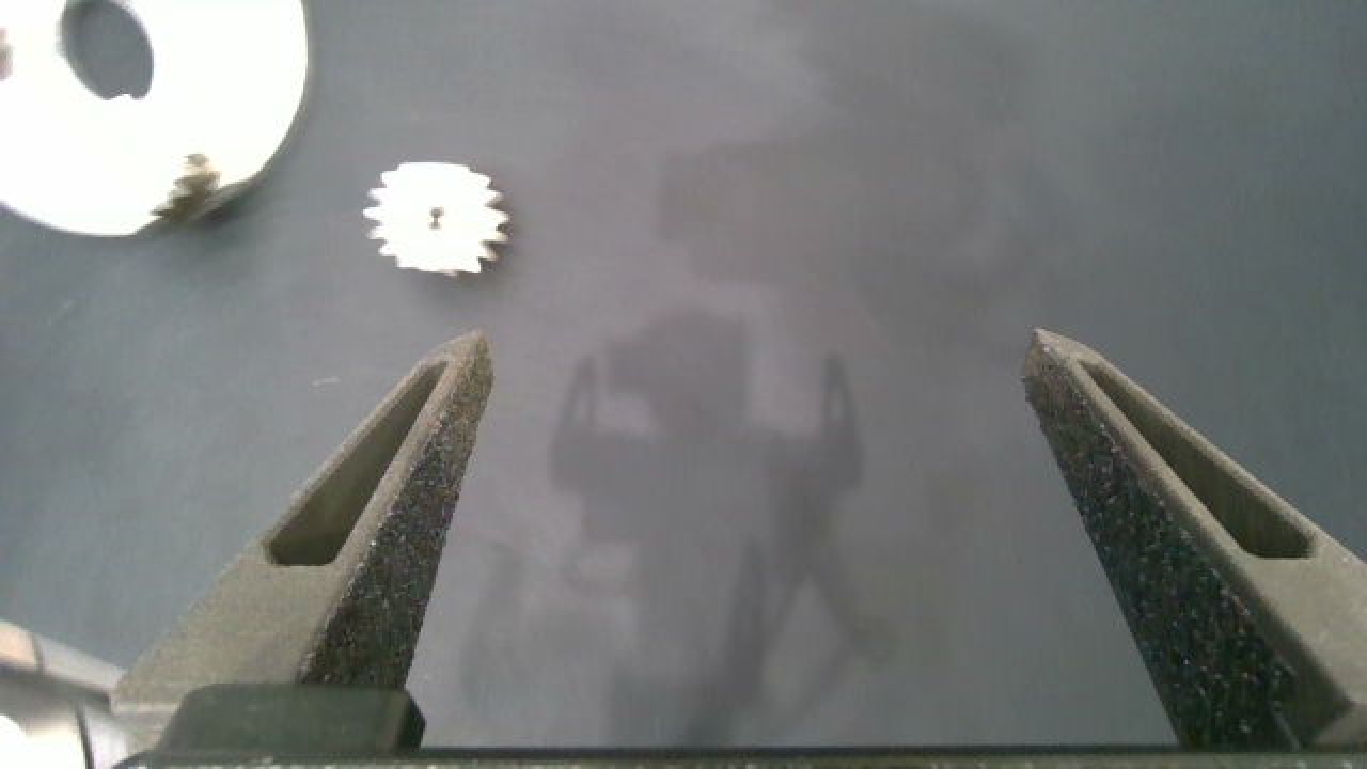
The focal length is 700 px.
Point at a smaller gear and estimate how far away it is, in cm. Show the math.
Location: (438, 221)
Edge pixels: (429, 270), (441, 163)
Apparent span = √((441 - 429)² + (270 - 163)²) = 108 px
Physical span ≈ 4.3 cm
Depth = focal length × physical span / apparent span = 700 × 4.3 / 108 = 27.9 cm
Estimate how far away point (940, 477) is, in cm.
30.0
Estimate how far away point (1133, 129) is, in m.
0.289
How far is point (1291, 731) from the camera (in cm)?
6.6
